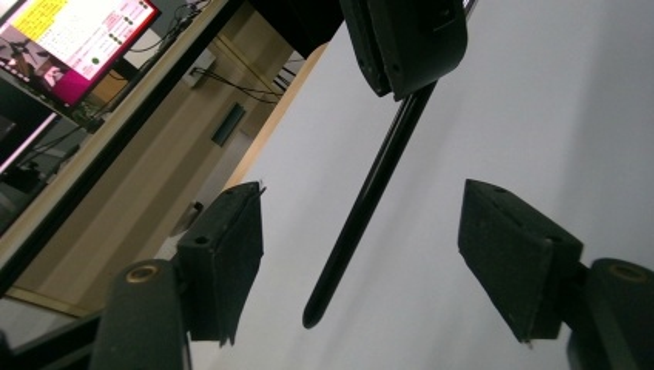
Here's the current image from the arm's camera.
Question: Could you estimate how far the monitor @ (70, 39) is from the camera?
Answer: 140.7 cm

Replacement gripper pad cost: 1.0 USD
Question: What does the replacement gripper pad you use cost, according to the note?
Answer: The replacement gripper pad costs 1.0 USD.

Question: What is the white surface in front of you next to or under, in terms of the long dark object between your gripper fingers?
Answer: The white surface is under the long, thin black object.

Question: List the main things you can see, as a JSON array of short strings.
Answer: ["black gripper fingers", "long thin black object", "white tabletop", "lit monitor", "cables"]

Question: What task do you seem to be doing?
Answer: Possibly reaching toward a tabletop object

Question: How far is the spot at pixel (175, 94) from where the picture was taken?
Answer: 135.8 cm

